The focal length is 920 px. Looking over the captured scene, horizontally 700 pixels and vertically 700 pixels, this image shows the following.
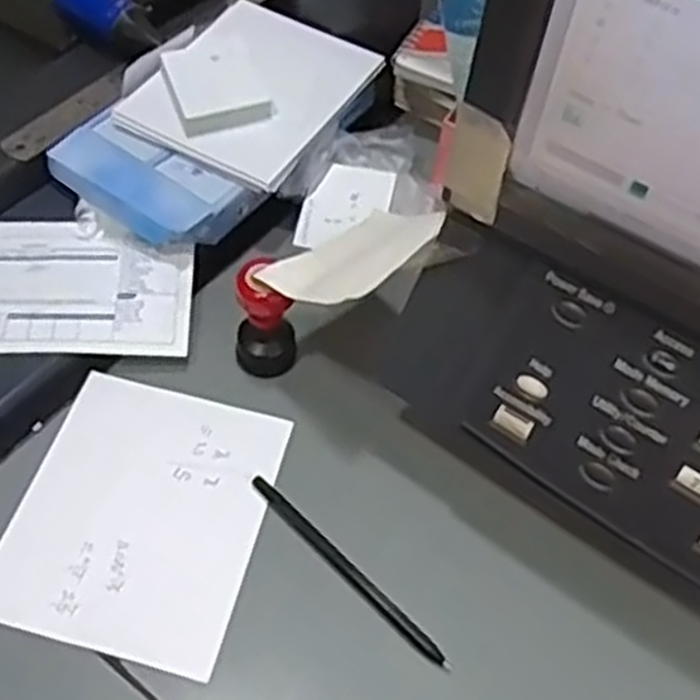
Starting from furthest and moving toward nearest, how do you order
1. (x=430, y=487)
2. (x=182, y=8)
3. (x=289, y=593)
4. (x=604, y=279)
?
1. (x=182, y=8)
2. (x=430, y=487)
3. (x=289, y=593)
4. (x=604, y=279)

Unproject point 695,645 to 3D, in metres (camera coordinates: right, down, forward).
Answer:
(0.177, 0.150, 0.494)

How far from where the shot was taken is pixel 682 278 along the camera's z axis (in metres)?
0.40

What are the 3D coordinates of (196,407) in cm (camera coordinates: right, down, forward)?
(-9.1, 3.3, 54.8)

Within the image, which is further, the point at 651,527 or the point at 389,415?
the point at 389,415

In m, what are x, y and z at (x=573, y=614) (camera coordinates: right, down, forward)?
(0.117, 0.137, 0.502)

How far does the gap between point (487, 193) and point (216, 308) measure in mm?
244

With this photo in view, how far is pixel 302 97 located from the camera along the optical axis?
0.63 m

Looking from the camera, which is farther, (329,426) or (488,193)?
(329,426)

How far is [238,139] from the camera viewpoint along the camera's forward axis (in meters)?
0.61

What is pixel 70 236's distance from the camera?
0.60 meters

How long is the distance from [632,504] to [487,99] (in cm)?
19.9

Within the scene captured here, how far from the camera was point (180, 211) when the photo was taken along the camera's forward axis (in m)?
0.58

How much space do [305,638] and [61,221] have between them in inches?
12.37

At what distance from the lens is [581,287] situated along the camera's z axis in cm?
42.6

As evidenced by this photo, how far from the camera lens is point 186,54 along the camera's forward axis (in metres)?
0.64

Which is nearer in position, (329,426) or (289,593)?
(289,593)

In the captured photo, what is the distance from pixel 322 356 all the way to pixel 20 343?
18.4 centimetres

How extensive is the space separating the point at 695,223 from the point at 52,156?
42.3cm

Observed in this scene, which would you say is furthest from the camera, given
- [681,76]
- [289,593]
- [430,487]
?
[430,487]

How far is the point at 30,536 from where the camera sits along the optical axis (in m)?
0.49

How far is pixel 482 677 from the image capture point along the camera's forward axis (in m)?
0.47

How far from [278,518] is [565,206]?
22.8cm
